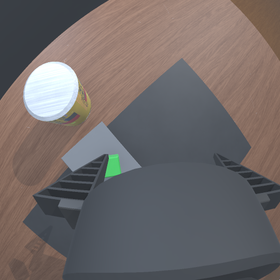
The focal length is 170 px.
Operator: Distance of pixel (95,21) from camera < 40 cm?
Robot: Yes
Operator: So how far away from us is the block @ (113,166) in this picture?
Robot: 0.198 m
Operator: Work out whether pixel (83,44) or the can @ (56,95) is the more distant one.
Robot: Pixel (83,44)
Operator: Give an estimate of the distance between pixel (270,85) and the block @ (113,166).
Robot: 0.454 m
